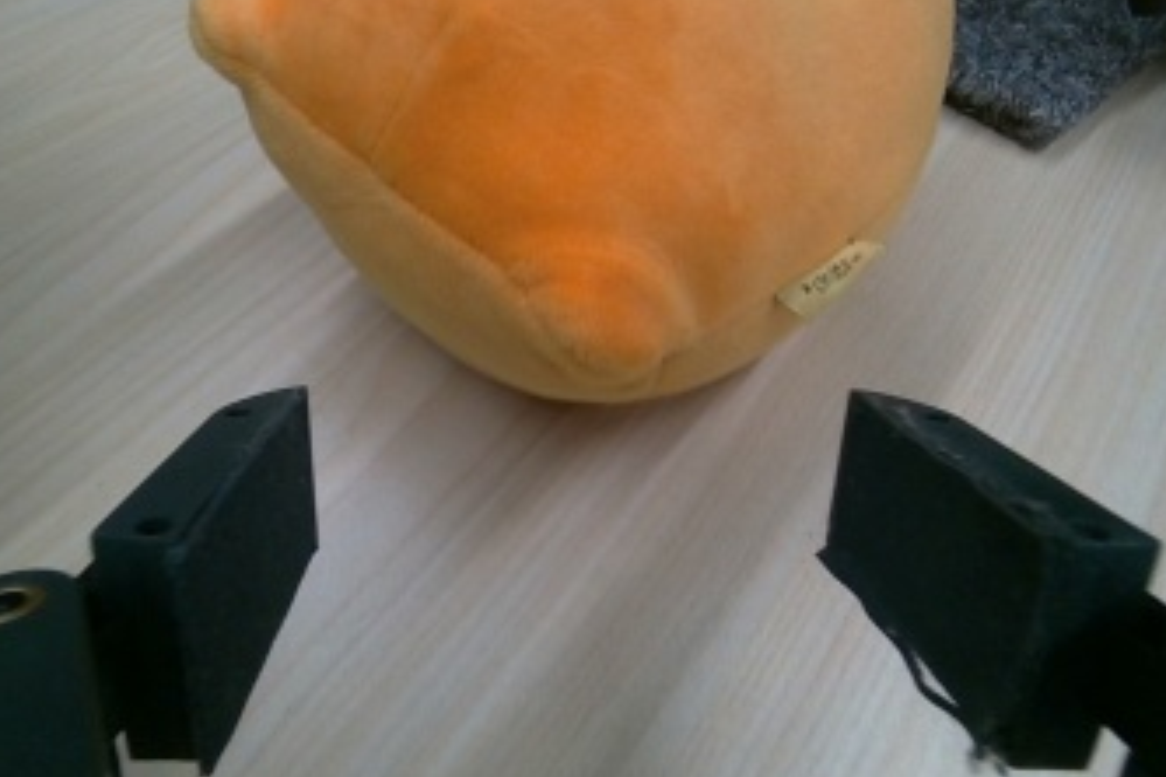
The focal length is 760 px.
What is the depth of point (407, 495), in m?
0.17
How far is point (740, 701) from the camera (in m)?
0.14
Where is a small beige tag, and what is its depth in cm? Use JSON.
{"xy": [814, 292], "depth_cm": 14.8}
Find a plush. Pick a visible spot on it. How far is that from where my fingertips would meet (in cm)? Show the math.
Where the fingertips would meet: at (573, 449), depth: about 11.4 cm
Plush: at (586, 155), depth: about 12.3 cm
Forward = object depth - fingertip depth = 12.3 - 11.4 = 0.9 cm
Right of the fingertips: about 0.3 cm
Down from the fingertips: about -4.7 cm
Straight-line distance = sqrt(forward^2 + right^2 + down^2) = sqrt(0.9^2 + 0.3^2 + (-4.7)^2) = 4.8 cm
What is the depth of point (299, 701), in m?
0.14
